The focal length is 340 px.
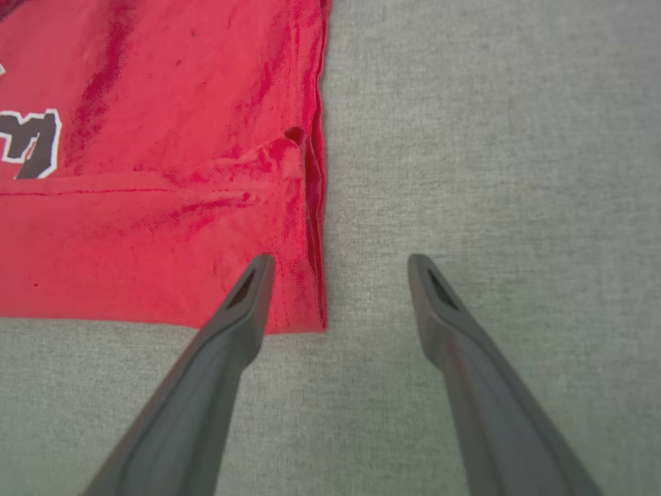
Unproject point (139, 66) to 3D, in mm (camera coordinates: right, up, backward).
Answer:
(-105, 100, -181)

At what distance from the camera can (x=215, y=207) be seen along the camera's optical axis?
5.84 inches

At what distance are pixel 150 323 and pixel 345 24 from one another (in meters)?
0.172

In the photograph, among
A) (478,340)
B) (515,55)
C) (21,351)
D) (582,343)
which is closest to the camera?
(478,340)

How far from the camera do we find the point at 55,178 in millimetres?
167

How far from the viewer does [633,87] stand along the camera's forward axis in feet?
0.439

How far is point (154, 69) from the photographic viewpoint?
0.585 ft

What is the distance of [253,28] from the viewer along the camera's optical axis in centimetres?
16.9

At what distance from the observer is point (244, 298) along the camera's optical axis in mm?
89

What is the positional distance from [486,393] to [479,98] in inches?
5.03

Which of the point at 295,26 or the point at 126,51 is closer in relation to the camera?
the point at 295,26

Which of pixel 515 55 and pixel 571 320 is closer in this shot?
pixel 571 320

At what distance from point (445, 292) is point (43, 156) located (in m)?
0.213

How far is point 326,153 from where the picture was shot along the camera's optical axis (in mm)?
150

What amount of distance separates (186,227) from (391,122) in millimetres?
104

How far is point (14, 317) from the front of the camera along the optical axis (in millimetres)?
168

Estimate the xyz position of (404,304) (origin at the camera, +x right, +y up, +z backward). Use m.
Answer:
(0.030, -0.022, -0.135)

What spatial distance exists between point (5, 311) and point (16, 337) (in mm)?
15

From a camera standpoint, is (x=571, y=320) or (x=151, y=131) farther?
(x=151, y=131)

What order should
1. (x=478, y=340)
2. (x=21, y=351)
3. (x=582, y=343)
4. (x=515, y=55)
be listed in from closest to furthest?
1. (x=478, y=340)
2. (x=582, y=343)
3. (x=515, y=55)
4. (x=21, y=351)

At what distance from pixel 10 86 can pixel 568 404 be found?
337 millimetres

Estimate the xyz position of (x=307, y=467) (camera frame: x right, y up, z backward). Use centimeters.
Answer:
(-0.9, -8.9, -13.5)

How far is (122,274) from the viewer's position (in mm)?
159
